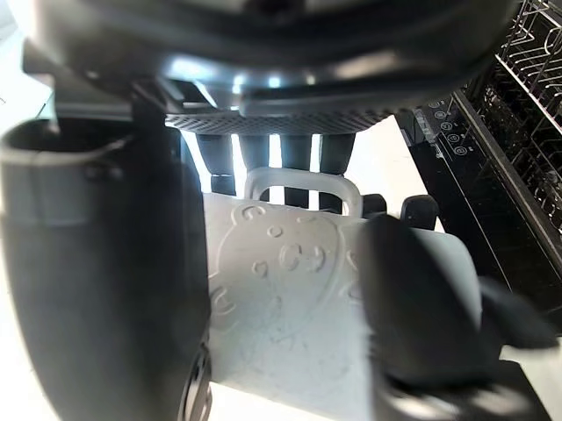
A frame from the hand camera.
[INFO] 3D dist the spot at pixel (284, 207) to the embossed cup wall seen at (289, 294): 29 millimetres.
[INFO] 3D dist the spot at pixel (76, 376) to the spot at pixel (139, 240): 24 millimetres.
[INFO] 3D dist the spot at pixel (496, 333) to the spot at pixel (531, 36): 597 millimetres.
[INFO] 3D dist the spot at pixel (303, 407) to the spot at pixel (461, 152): 397 millimetres.
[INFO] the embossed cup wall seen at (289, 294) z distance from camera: 76 millimetres.
